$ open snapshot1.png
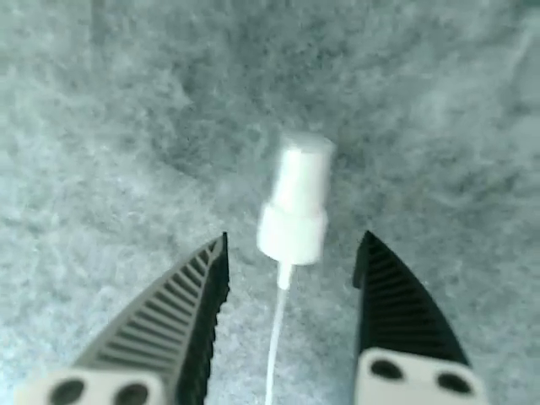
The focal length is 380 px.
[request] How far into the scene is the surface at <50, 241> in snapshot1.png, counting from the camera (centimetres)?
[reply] 17.1
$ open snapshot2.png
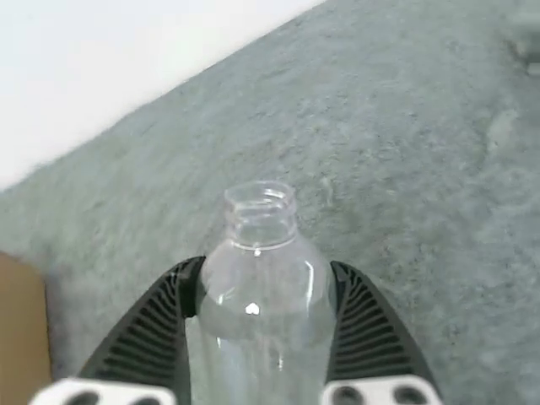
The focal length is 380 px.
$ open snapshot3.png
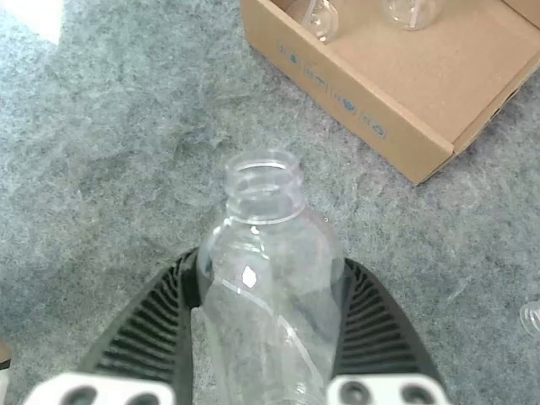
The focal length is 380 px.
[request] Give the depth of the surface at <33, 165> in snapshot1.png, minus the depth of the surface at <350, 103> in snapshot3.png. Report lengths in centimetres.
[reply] -7.4
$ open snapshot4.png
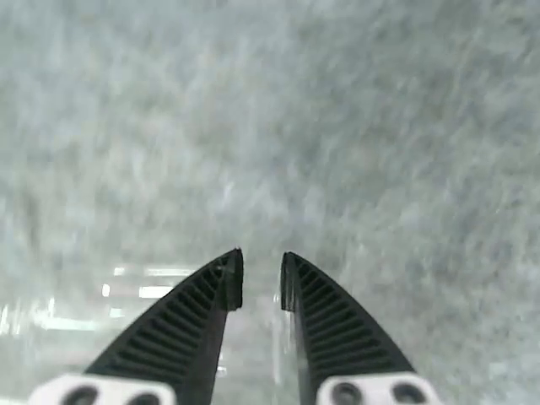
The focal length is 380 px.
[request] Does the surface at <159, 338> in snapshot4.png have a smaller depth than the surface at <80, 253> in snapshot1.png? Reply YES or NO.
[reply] YES
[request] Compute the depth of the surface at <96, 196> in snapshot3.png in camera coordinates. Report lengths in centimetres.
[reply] 25.4
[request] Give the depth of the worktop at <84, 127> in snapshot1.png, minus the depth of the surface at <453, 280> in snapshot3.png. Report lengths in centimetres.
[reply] -8.1
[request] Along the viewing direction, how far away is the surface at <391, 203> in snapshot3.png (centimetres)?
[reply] 24.9
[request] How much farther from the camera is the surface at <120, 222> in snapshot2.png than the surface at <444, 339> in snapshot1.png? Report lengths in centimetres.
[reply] 28.4
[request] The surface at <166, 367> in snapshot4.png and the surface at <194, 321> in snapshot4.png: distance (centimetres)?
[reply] 1.6
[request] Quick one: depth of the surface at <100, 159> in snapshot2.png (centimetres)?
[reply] 43.1
